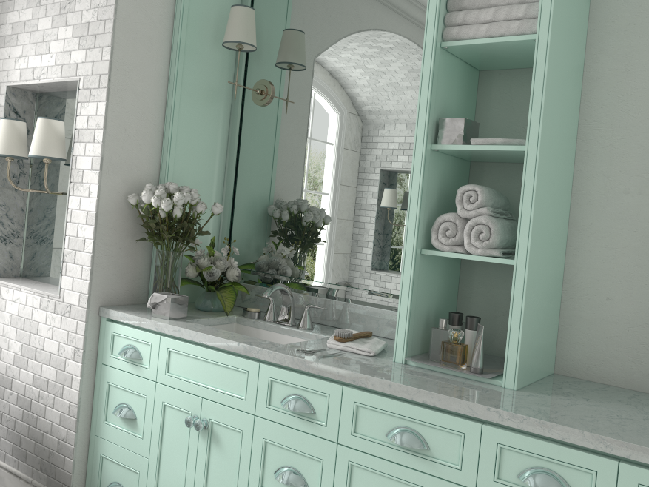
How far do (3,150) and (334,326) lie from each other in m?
1.99

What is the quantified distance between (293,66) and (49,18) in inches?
51.9

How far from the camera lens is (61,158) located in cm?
333

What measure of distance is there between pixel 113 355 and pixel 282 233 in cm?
104

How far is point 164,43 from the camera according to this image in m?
3.39

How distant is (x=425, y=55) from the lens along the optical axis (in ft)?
8.35

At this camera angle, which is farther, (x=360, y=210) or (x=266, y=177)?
(x=266, y=177)

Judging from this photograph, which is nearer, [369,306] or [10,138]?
[369,306]

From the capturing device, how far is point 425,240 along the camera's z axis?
103 inches

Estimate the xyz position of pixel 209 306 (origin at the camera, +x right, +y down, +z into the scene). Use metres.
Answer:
(-0.59, 0.32, 3.39)

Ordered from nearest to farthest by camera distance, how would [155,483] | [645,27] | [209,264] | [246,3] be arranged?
[645,27]
[155,483]
[209,264]
[246,3]

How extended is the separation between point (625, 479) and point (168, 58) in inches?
111

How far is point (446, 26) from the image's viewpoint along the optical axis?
2559 mm

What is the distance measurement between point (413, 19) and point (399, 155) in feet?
2.13

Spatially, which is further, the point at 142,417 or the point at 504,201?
the point at 142,417

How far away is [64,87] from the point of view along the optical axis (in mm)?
3555

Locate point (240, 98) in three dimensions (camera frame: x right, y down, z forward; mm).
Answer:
(-474, -825, 3698)

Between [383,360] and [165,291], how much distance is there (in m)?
1.21

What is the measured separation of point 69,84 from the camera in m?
3.44

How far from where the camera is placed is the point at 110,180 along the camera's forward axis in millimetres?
3215

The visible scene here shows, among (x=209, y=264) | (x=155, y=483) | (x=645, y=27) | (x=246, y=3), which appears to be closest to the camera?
(x=645, y=27)

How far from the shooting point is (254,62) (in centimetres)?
366

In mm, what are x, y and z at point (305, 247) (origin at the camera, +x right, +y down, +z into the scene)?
(-96, 21, 3417)
